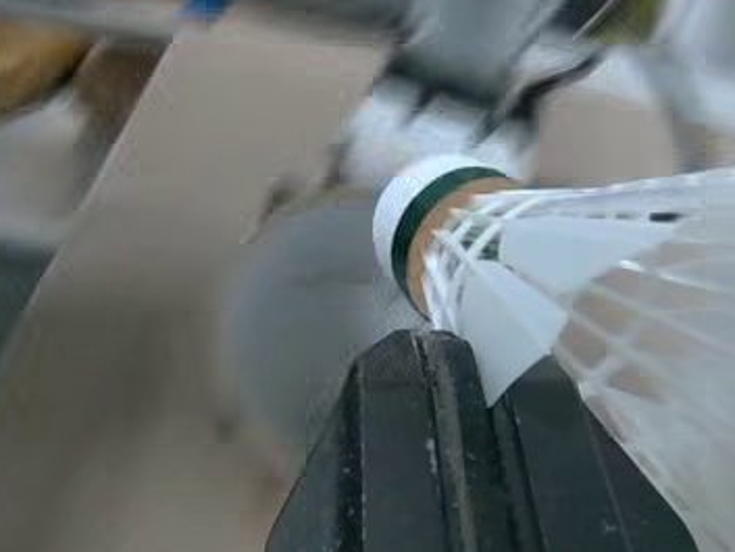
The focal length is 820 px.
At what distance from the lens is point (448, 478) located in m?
0.065

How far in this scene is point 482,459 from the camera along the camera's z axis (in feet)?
0.222

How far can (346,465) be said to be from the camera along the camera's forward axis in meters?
0.067

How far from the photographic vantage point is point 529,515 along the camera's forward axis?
0.063 metres

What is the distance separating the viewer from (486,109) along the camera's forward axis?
29.9 cm

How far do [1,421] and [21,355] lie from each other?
0.032 m

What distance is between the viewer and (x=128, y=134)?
1.430ft

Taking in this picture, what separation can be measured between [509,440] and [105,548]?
0.740 feet

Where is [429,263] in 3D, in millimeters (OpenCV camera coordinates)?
(8, -2, 102)

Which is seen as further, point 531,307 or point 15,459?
point 15,459

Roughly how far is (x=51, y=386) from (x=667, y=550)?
280 millimetres

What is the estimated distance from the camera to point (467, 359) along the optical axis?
0.257 feet

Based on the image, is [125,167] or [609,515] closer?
[609,515]

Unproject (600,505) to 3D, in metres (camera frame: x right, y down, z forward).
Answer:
(0.018, 0.018, 0.064)

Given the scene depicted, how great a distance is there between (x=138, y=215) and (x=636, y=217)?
32.8 cm

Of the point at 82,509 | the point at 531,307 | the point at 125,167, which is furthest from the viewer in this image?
the point at 125,167

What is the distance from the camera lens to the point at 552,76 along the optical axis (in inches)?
12.41

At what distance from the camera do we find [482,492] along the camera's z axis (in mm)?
65

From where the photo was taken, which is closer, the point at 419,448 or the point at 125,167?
the point at 419,448

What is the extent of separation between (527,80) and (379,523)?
0.266 meters

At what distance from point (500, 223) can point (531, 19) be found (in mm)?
218

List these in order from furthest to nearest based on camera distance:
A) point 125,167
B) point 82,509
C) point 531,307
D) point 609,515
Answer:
point 125,167 → point 82,509 → point 531,307 → point 609,515

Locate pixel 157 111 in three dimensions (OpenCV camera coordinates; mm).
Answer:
(-118, -92, 455)
